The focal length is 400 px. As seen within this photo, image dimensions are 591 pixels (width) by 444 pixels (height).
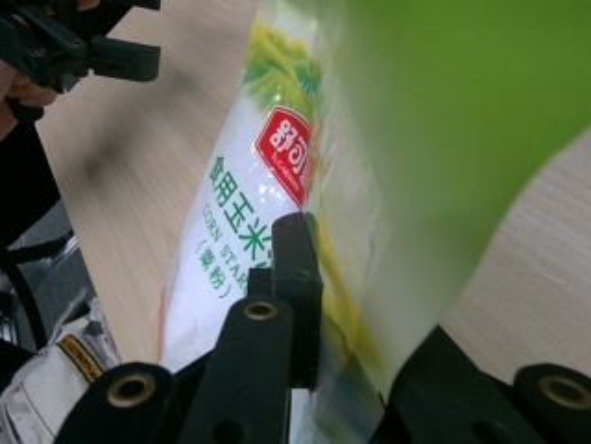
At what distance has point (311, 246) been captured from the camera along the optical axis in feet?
0.301

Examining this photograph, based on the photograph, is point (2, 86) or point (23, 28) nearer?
point (23, 28)

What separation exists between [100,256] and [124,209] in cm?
3.9

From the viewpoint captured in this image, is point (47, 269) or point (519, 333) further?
point (47, 269)

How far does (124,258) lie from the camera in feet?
0.902

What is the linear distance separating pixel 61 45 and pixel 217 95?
0.381 feet

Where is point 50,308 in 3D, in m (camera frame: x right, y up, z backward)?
(-0.831, -0.292, -1.305)

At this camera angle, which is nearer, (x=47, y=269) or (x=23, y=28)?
(x=23, y=28)

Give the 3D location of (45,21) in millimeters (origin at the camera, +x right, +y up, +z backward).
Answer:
(-145, 116, -221)

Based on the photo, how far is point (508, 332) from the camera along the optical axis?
16.0 centimetres

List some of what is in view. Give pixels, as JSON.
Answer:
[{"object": "bag", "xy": [266, 185]}]

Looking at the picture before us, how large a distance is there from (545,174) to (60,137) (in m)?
0.418

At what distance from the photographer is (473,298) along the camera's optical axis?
0.557 feet

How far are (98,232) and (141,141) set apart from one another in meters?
0.083

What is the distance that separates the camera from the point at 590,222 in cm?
16.4

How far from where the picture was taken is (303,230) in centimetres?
10.0

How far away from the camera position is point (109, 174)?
32.8 cm

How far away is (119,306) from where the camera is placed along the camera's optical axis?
0.258m
